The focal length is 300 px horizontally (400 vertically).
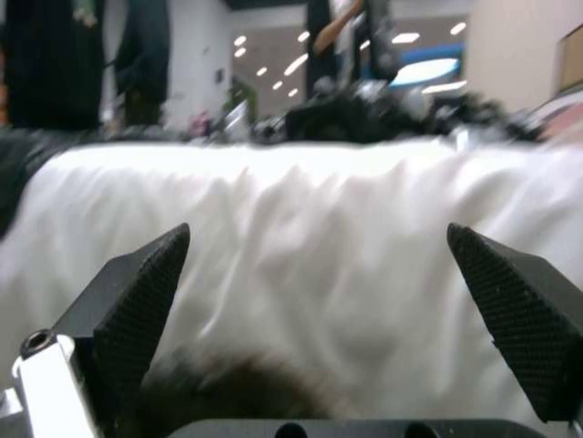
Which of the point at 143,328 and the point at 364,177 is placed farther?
the point at 364,177

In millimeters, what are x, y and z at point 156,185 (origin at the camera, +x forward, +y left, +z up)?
(322, 148, 26)

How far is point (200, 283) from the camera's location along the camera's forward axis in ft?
0.940

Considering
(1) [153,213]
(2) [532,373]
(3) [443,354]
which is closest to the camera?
(2) [532,373]

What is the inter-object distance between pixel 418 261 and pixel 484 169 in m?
0.090

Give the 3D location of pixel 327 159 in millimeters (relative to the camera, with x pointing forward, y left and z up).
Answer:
(303, -36, 44)

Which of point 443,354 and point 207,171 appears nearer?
point 443,354

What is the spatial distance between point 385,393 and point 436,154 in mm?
171

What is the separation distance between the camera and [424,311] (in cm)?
24.0

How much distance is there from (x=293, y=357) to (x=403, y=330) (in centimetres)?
9.6

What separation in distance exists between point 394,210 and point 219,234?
166 millimetres

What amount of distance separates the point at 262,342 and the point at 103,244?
0.664 feet

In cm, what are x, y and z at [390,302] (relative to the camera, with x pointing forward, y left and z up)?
(24.8, -8.3, -5.4)

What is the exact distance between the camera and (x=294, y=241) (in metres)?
0.278

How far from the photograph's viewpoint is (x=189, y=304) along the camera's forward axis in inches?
11.25

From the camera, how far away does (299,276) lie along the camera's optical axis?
0.889 ft

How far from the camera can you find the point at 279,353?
26.7 centimetres

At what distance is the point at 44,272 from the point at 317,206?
0.330 m

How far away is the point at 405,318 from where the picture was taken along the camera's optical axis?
9.56 inches

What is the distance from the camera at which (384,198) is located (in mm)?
271

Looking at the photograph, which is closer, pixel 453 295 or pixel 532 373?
pixel 532 373

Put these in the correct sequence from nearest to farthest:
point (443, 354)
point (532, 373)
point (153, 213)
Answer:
point (532, 373) → point (443, 354) → point (153, 213)

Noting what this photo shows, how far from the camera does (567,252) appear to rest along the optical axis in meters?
0.223
